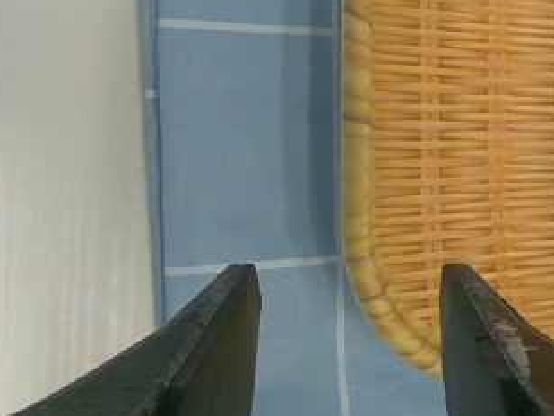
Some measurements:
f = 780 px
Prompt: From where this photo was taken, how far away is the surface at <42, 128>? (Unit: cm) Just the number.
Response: 25.4

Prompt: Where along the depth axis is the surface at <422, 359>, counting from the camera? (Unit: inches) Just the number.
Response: 10.5

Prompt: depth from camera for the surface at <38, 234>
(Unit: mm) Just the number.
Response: 256

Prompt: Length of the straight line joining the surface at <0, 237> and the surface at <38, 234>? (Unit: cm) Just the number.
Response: 1.1

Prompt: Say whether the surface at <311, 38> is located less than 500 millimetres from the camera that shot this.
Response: Yes

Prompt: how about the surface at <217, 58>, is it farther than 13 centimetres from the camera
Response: Yes

